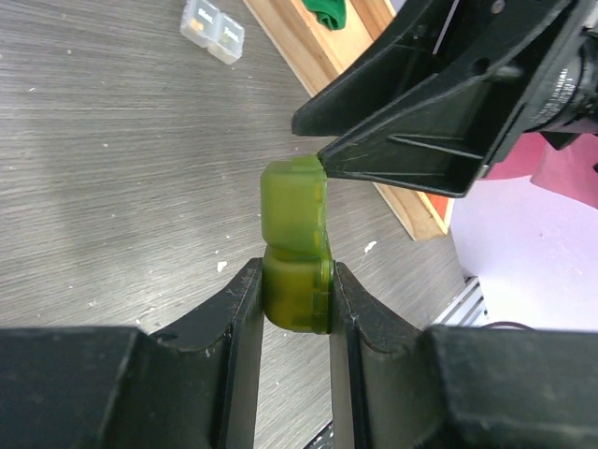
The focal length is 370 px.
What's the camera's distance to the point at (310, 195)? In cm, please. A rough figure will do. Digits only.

11

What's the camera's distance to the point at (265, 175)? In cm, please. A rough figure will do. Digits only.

12

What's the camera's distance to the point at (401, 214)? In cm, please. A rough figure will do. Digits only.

55

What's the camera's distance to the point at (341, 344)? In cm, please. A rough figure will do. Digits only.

9

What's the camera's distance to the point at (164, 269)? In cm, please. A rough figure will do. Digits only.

28

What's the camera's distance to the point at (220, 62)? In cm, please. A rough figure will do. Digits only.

36

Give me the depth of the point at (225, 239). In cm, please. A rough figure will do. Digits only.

33

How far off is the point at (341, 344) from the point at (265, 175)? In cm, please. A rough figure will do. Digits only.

6

